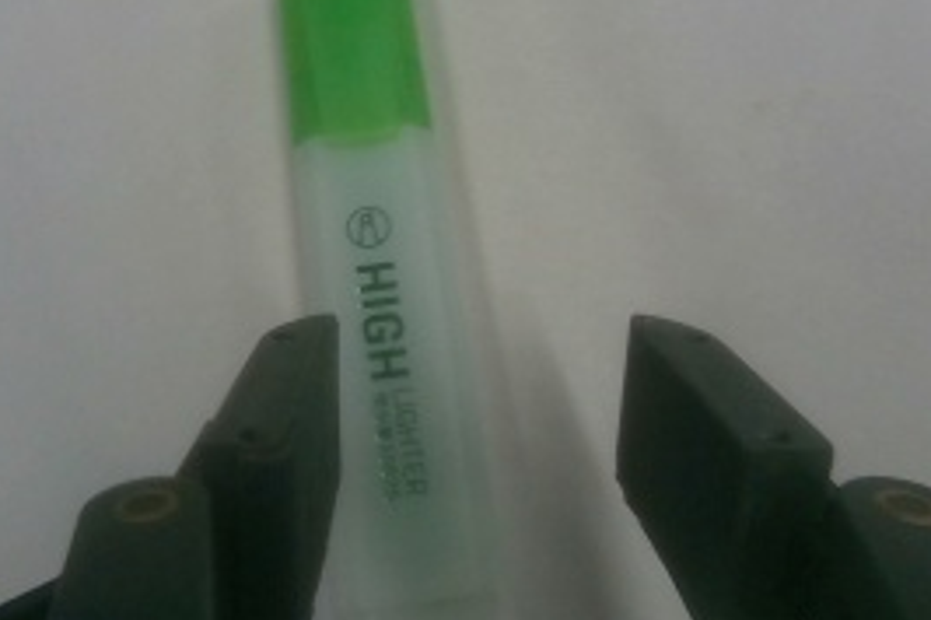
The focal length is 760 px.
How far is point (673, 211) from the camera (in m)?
0.140
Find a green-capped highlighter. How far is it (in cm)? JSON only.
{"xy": [414, 541], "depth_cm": 12.2}
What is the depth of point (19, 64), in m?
0.149
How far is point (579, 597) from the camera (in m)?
0.126
